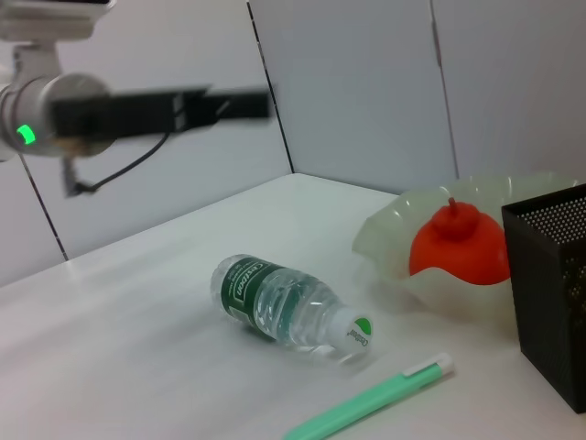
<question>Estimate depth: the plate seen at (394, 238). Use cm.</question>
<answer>It's about 53.5 cm away.</answer>
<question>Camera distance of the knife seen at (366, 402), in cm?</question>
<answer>Somewhere near 36.9 cm.</answer>
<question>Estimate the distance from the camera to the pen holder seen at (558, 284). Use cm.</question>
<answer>30.3 cm.</answer>
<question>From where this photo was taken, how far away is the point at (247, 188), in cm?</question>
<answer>About 97.4 cm from the camera.</answer>
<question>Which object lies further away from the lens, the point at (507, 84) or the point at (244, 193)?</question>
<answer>The point at (244, 193) sits farther back.</answer>
